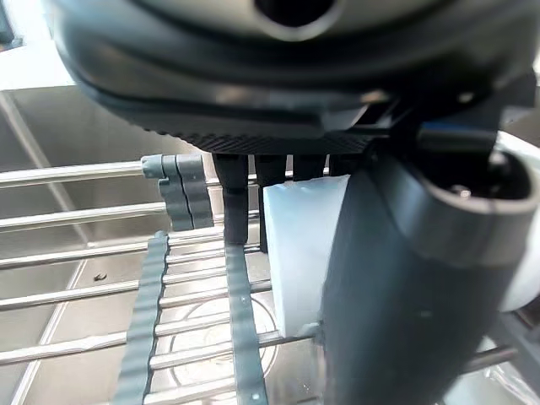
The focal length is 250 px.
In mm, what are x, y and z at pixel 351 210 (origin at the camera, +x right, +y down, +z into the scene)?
(17, -1, 61)

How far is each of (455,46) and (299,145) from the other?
4.0cm

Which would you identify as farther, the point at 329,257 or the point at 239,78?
the point at 329,257

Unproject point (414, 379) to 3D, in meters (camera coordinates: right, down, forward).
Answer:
(0.031, 0.039, 0.060)

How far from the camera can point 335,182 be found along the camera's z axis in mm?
95

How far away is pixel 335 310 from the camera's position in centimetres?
6.8

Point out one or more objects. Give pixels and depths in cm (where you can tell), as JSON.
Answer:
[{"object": "cup", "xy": [304, 254], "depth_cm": 8.2}, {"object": "rack", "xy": [195, 288]}]

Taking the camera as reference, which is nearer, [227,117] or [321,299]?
[227,117]

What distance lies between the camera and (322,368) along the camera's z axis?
78 millimetres

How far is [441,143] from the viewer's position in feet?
0.160

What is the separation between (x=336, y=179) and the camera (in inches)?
3.80

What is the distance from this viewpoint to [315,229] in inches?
3.30

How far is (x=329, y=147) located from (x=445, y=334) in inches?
2.08

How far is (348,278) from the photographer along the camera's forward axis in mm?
62

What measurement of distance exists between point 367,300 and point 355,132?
3.9 cm

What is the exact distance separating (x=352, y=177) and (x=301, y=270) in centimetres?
3.6

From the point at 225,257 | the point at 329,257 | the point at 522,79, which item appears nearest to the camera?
the point at 522,79

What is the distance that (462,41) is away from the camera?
1.55 inches
